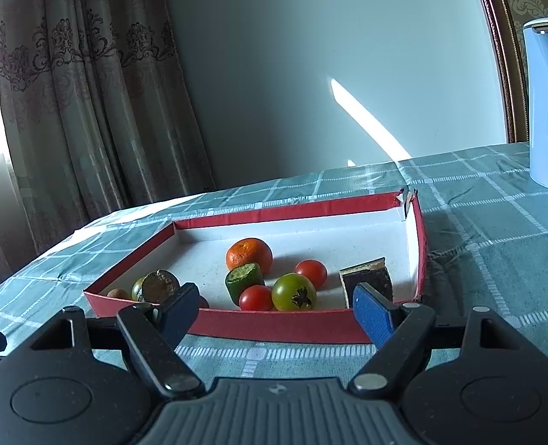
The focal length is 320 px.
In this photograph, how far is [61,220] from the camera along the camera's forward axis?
92.1cm

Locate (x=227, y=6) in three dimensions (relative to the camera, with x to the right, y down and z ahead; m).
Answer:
(-0.190, -0.874, 1.082)

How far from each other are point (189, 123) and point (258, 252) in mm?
1201

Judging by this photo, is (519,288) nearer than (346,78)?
Yes

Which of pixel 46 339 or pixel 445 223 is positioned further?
pixel 445 223

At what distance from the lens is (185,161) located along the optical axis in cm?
136.0

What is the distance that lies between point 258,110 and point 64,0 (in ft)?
2.892

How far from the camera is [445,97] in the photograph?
0.865 metres

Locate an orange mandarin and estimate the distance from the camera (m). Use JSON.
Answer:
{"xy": [249, 255], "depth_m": 0.302}

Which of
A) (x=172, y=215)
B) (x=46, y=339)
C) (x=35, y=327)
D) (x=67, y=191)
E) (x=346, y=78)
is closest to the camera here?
(x=46, y=339)

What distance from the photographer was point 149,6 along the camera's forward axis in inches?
44.46

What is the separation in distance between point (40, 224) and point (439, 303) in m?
1.046

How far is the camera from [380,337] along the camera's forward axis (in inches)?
3.93

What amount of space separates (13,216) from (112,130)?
0.472 m

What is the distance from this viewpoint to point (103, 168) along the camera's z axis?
962mm

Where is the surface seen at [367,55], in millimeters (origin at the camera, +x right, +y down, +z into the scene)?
(311, -556, 938)

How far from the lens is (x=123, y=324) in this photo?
0.078 m

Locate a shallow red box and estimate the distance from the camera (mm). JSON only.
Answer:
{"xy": [280, 327], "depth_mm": 207}

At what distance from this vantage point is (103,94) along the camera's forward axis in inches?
38.58
